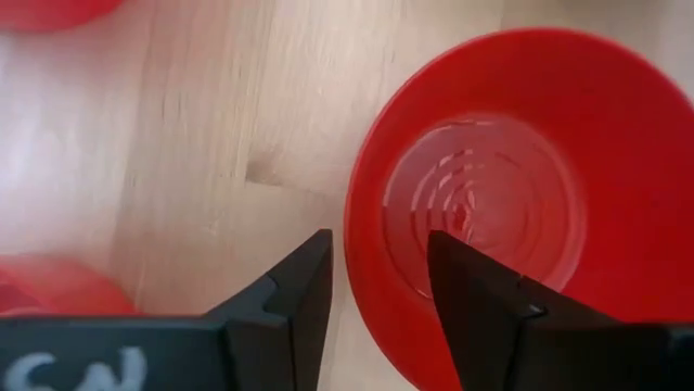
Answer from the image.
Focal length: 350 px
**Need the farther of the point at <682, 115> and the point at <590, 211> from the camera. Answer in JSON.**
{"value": "point at <590, 211>"}

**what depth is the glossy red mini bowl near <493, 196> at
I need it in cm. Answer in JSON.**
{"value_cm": 14.3}

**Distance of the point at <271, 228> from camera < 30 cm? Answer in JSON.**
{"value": true}

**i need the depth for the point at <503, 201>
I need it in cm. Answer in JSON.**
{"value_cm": 14.3}

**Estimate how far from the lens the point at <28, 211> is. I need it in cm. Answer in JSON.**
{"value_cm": 14.4}

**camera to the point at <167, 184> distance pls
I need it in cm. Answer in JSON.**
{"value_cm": 14.9}

